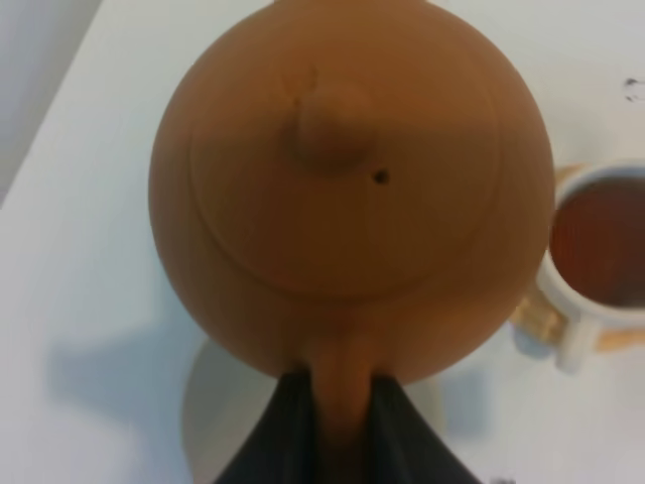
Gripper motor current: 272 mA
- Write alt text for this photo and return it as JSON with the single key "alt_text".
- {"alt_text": "Overhead view of a brown teapot above a white surface, with a white cup of dark liquid to the right."}
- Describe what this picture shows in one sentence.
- A brown teapot with a round lid is seen from above, its lower end near dark gripper fingers, with a white cup of reddish-brown liquid beside it on a white surface.
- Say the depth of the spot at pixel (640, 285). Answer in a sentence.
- The distance from the camera to the spot at pixel (640, 285) is 204mm.
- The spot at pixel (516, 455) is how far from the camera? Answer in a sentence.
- From where the picture was taken, the spot at pixel (516, 455) is about 224mm away.
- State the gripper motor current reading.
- The gripper motor current is 272 mA.
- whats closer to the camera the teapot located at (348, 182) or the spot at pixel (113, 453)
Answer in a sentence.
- Looking at the teapot located at (348, 182) and the spot at pixel (113, 453), the camera sits closer to the teapot located at (348, 182).
